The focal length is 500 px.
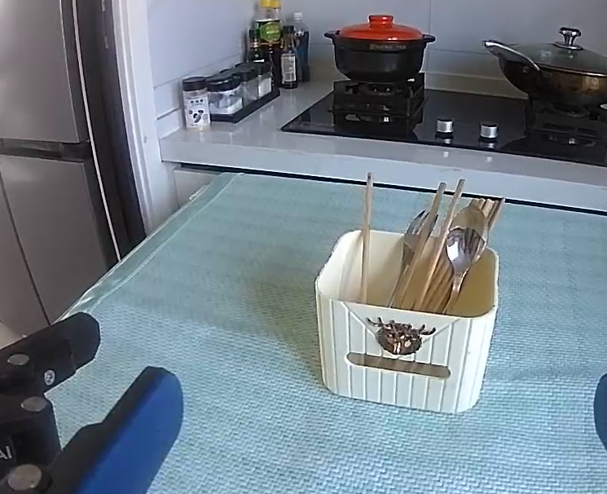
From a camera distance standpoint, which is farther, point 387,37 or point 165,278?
point 387,37

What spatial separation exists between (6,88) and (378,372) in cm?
114.7

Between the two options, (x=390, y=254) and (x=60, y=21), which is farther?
(x=60, y=21)

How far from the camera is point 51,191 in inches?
45.37

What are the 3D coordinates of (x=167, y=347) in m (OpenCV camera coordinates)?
(-0.161, 0.117, 0.565)

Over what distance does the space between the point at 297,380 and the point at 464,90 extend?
40.10 inches

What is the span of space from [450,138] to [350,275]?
0.529 m

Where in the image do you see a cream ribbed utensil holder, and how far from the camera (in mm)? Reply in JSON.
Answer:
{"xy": [406, 343], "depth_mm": 419}

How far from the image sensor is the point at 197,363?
542 mm

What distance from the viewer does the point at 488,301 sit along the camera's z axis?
42.5 centimetres

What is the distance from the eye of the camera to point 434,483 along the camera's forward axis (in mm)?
386

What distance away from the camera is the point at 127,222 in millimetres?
1073

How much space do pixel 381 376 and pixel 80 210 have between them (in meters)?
0.945

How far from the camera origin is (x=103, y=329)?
1.939ft

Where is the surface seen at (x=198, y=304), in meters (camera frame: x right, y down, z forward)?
(-0.135, 0.073, 0.629)

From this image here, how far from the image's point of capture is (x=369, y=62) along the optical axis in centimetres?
101.2

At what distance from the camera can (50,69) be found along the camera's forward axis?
96.9cm

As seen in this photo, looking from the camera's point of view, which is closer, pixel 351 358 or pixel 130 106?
pixel 351 358
